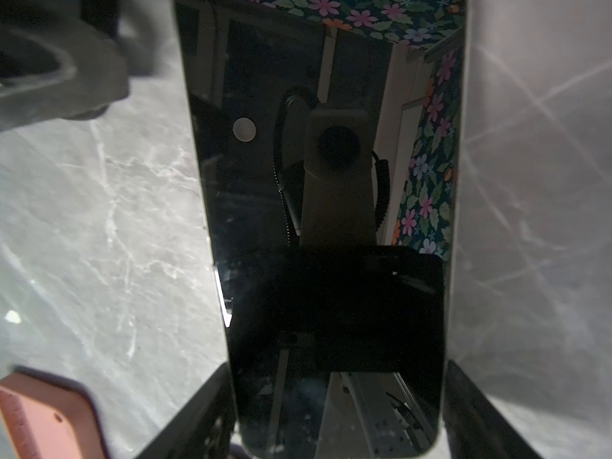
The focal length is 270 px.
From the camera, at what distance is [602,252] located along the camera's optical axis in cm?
6.8

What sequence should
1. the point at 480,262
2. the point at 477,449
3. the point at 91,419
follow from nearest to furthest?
the point at 477,449 → the point at 480,262 → the point at 91,419

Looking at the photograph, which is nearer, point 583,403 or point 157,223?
point 583,403

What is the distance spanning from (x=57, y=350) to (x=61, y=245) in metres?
0.069

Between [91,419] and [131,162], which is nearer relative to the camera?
[131,162]

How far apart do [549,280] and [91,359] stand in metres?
0.221

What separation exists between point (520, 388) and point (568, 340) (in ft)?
0.076

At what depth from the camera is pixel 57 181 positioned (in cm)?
13.3

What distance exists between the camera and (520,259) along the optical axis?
7.6 centimetres

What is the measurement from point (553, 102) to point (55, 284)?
0.224 metres

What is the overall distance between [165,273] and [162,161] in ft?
0.155

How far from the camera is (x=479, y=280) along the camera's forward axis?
0.269 ft

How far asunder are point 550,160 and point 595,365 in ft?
0.214

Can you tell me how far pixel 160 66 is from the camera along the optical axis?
0.326ft

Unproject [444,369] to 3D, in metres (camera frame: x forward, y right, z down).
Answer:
(0.077, 0.042, 0.039)

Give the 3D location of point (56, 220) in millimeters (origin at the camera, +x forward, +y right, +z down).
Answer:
(141, -118, -4)

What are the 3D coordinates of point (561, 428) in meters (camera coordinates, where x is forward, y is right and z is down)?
(0.086, 0.090, 0.066)

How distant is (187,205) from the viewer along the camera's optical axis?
4.44 inches

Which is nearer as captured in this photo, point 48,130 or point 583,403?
point 583,403

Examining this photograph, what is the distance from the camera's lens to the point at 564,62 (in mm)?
60

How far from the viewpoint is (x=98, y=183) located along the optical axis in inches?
4.94

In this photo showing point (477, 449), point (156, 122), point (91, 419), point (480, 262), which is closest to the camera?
point (477, 449)

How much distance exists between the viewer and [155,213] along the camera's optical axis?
11.9 cm
